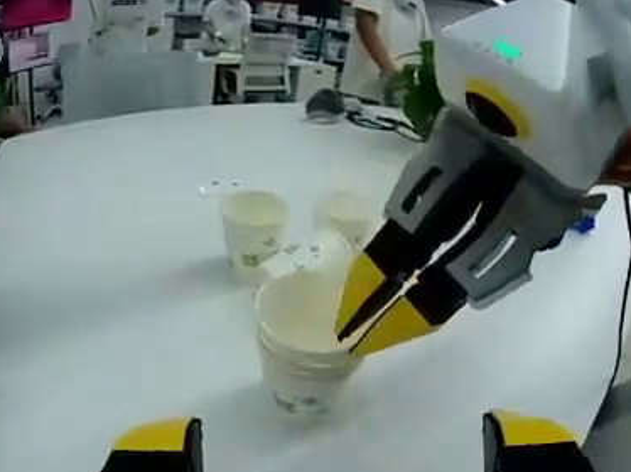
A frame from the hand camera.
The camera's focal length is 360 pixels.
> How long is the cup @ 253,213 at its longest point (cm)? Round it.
Approx. 10 centimetres
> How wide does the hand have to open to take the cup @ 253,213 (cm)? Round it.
Approx. 6 centimetres
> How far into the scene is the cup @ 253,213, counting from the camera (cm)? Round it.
Approx. 37 centimetres
